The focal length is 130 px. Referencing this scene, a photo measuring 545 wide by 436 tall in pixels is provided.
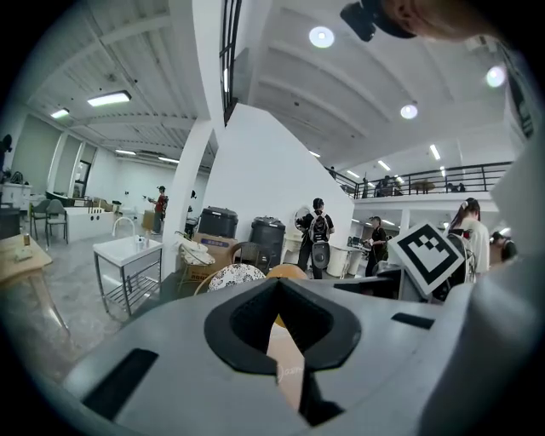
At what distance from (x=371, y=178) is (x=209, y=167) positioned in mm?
9324

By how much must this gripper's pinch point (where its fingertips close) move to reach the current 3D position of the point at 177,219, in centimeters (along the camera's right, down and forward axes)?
(-129.1, -1.0, 135.2)

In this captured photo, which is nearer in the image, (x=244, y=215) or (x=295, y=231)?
(x=244, y=215)

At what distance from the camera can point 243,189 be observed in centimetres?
252.5

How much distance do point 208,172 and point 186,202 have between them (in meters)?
3.416

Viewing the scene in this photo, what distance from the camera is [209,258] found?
4.304 feet

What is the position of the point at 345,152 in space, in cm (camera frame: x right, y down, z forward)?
(390.9, -350.5, 616.8)

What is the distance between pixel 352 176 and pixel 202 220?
9152 mm

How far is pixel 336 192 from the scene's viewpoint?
3219 millimetres

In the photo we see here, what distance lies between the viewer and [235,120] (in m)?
2.418

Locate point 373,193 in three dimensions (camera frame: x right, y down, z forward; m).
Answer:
(4.303, -0.974, 4.753)

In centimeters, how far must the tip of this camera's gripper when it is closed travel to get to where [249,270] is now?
75.6

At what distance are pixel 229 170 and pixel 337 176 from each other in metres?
6.959

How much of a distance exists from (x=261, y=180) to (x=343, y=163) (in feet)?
21.996

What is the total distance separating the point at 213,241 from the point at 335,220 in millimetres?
2921

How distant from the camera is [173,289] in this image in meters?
1.156

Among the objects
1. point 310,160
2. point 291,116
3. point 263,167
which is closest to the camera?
point 263,167

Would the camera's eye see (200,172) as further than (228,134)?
Yes

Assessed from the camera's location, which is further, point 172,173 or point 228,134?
point 172,173

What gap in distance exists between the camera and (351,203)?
3.377 meters

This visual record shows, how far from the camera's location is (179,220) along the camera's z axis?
57.90 inches

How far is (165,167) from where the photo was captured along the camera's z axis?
3904 millimetres

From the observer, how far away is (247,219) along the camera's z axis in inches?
101.01

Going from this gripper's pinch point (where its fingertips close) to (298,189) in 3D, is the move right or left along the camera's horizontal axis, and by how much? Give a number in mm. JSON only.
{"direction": "right", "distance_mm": 539}

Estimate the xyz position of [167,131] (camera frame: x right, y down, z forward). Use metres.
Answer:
(-2.511, -1.982, 2.151)

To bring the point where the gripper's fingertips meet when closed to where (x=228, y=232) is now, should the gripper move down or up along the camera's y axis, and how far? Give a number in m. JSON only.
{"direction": "down", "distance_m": 0.198}

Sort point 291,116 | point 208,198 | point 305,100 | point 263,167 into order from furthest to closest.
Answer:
point 291,116, point 305,100, point 263,167, point 208,198
